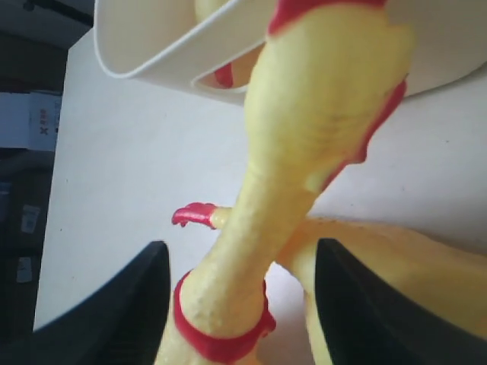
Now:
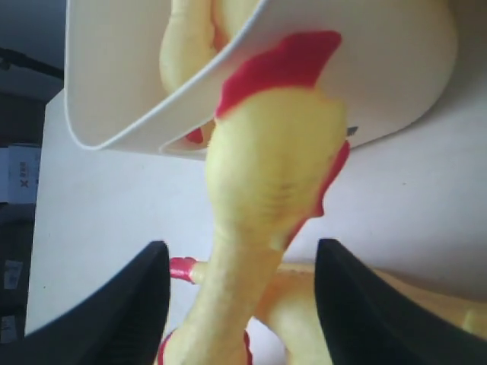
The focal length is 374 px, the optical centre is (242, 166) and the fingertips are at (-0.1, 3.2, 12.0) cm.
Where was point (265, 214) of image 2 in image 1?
[308, 149]
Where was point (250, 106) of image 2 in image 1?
[309, 21]
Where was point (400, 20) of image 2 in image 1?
out of view
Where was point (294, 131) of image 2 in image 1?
[355, 55]
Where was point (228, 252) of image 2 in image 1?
[260, 189]
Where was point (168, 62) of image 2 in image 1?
out of view
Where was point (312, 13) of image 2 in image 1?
out of view
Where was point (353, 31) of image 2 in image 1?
out of view
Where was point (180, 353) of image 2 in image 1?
[198, 291]
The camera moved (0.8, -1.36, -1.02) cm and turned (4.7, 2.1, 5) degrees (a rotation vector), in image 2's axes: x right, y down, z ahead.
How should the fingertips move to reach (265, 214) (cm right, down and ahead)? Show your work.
Same point in image 1: (308, 149)
Lens distortion: small
With the camera's turn undone = (308, 149) rotated by (-4.7, -2.1, -5) degrees = (294, 175)
Shift in y = 175 - 214 = -39 px
Pixels from centre = 175 - 166 = 9 px
Depth = (focal length * move down - pixels from centre * move ahead) / shift = (374 * (-1.36) - 9 * (-1.02)) / (-39) = (-508.64 - (-9.18)) / (-39) = -499.46 / (-39) = 12.8 cm
Right of the camera = (x - centre x) * depth / focal length = (265 - 242) * 12.8 / 374 = 0.8 cm
Down from the camera = (y - centre y) * depth / focal length = (214 - 166) * 12.8 / 374 = 1.6 cm
Offset = (right, down, depth) - fingertips = (0.8, 1.6, 12.8) - (-0.1, 3.2, 12.0) = (0.9, -1.6, 0.8) cm
Between the fingers? maybe
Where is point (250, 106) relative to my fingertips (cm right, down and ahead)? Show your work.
Same point in image 1: (309, 21)
Lens distortion: small
With the camera's turn undone = (309, 21) rotated by (-4.7, -2.1, -5) degrees = (282, 51)
Shift in y = 51 - 106 = -55 px
Pixels from centre = 51 - 166 = -115 px
Depth = (focal length * move down - pixels from centre * move ahead) / shift = (374 * (-1.36) - (-115) * (-1.02)) / (-55) = (-508.64 - 117.3) / (-55) = -625.94 / (-55) = 11.4 cm
Right of the camera = (x - centre x) * depth / focal length = (250 - 242) * 11.4 / 374 = 0.2 cm
Down from the camera = (y - centre y) * depth / focal length = (106 - 166) * 11.4 / 374 = -1.8 cm
Offset = (right, down, depth) - fingertips = (0.2, -1.8, 11.4) - (-0.1, 3.2, 12.0) = (0.3, -5.0, -0.6) cm
Between the fingers? no
